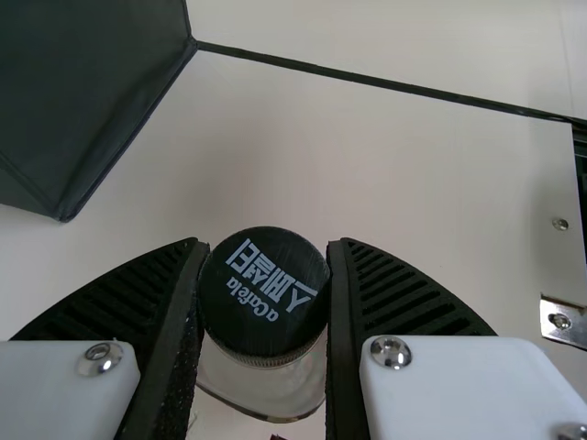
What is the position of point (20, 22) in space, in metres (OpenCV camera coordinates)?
(-0.185, -0.130, 0.241)

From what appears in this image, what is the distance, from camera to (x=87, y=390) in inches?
2.40

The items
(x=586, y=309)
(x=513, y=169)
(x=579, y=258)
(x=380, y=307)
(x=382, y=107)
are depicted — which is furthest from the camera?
(x=382, y=107)

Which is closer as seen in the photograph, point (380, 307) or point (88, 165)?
point (380, 307)

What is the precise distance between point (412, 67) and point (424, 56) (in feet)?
0.101

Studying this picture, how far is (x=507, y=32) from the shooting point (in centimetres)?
49.5

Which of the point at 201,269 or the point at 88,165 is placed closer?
the point at 201,269

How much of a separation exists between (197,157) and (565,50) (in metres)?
0.503

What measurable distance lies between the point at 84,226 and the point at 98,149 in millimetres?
75

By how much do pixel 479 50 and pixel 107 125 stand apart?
0.466 m

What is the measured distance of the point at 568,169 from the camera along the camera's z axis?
0.374 m

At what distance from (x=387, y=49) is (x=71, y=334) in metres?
0.491

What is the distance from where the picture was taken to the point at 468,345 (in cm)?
6.9

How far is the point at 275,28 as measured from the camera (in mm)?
486

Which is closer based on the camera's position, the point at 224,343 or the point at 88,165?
the point at 224,343

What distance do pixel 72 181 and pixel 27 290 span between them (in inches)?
3.93

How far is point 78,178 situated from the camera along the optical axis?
1.078 ft

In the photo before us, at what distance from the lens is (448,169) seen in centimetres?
36.9

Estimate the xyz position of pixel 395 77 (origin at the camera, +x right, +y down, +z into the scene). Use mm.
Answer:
(126, -169, 440)

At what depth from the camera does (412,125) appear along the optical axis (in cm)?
39.9

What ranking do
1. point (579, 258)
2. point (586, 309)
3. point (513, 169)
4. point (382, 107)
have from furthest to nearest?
point (382, 107)
point (513, 169)
point (579, 258)
point (586, 309)

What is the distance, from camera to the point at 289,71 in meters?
0.441

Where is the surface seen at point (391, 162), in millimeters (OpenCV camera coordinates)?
(101, -54, 371)
